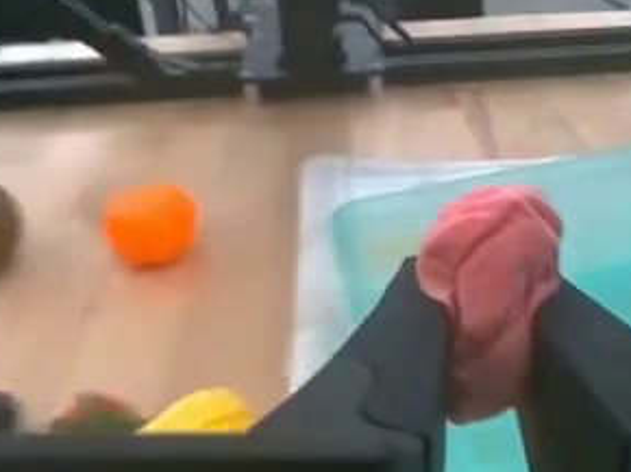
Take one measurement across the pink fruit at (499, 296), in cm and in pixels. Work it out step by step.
Physical size ~ 2.6 cm
Edges: (474, 193), (524, 393)
Size in the image = sqrt((524 - 474)**2 + (393 - 193)**2) = 206 px
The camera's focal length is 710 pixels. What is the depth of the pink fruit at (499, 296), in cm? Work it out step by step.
Distance = focal length * physical size / size in the image = 710 * 2.6 / 206 = 9.0 cm
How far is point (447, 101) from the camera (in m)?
0.59
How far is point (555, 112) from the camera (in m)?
0.57
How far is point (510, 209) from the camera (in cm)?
8.8
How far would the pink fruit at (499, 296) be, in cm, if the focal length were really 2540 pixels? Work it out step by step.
Distance = focal length * physical size / size in the image = 2540 * 2.6 / 206 = 32.1 cm
